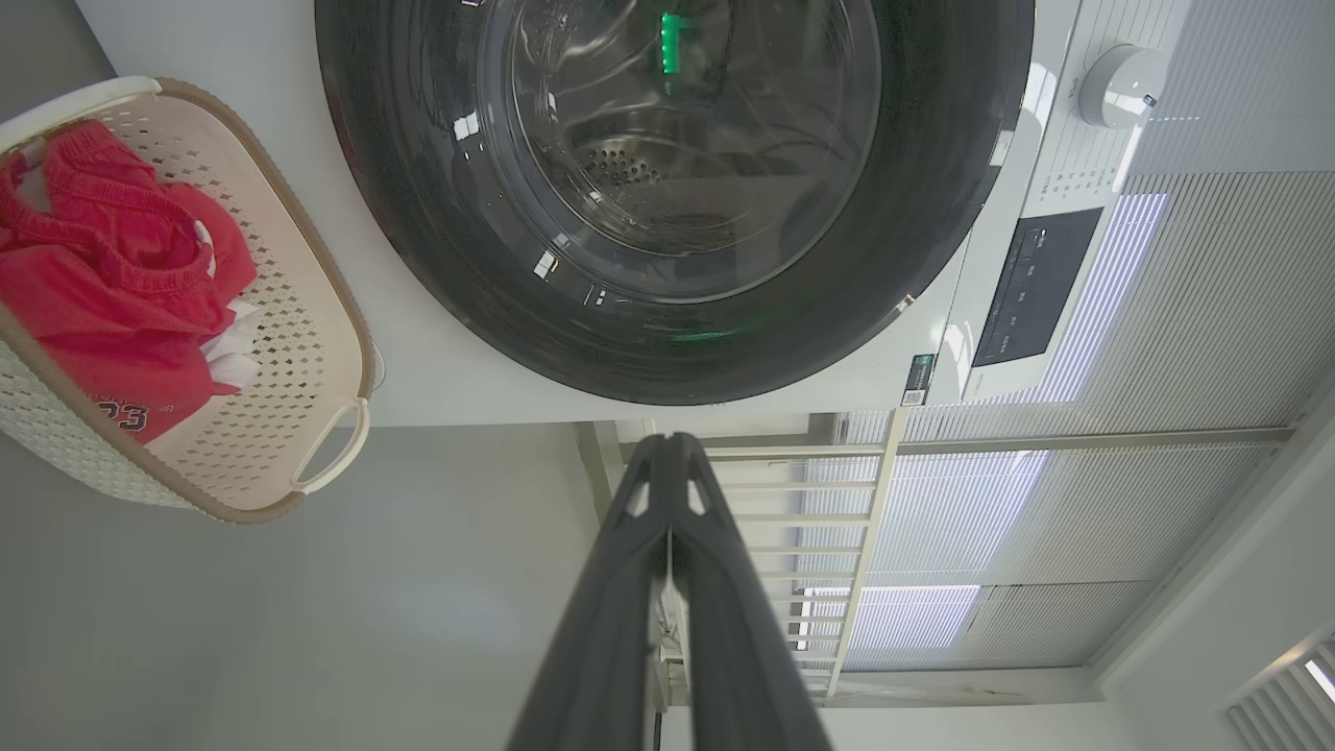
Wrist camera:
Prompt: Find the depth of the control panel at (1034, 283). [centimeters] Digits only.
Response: 45.8

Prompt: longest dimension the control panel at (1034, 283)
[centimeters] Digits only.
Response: 14.6

